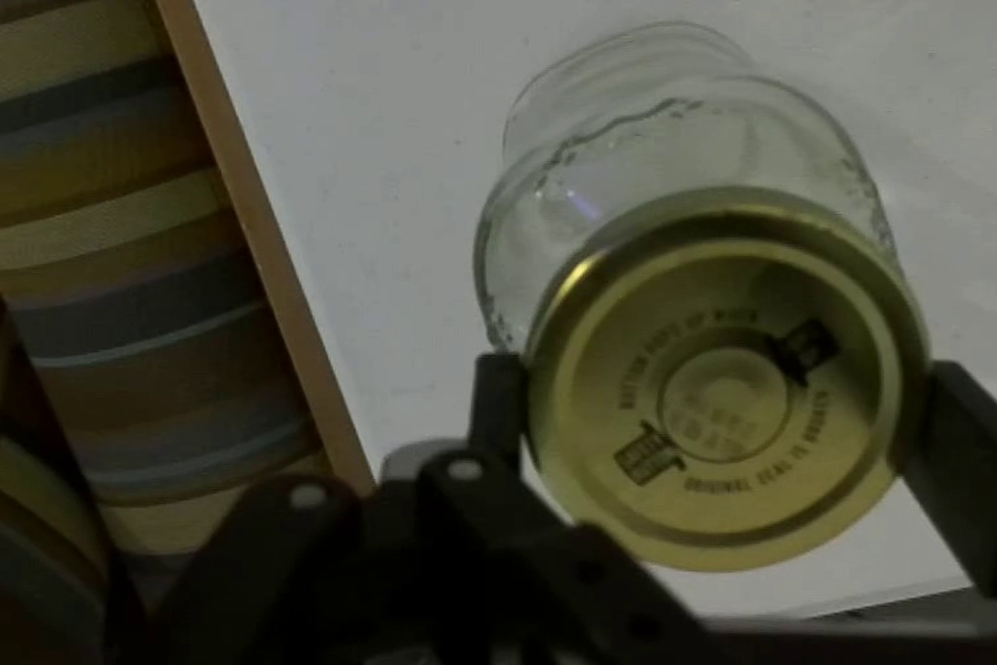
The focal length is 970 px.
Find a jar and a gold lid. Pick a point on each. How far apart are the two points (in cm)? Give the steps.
Jar: at (698, 300), depth ≈ 15.4 cm
Gold lid: at (727, 352), depth ≈ 15.6 cm
Difference in the image plane ≈ 1.0 cm
Depth difference = 15.6 − 15.4 = 0.2 cm
Straight-line distance = √(difference in the image plane² + depth difference²) = √(1.0² + 0.2²) = 1.0 cm
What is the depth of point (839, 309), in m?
0.15
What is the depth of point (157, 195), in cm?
37.2
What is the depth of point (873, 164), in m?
0.31
